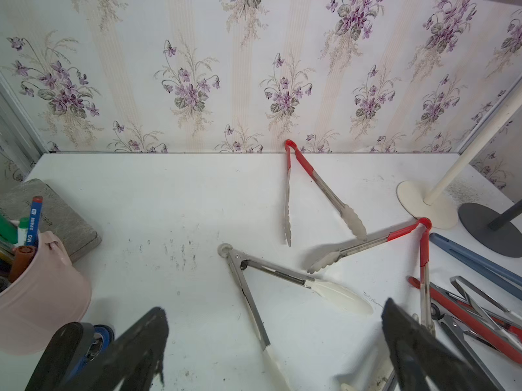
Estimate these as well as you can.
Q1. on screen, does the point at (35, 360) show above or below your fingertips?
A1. Below

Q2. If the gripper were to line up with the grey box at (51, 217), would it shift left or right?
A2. Left

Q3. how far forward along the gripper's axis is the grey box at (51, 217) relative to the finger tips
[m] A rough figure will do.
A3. Approximately 0.21 m

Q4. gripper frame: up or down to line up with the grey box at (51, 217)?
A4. Down

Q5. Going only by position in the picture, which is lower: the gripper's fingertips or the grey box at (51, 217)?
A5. The gripper's fingertips

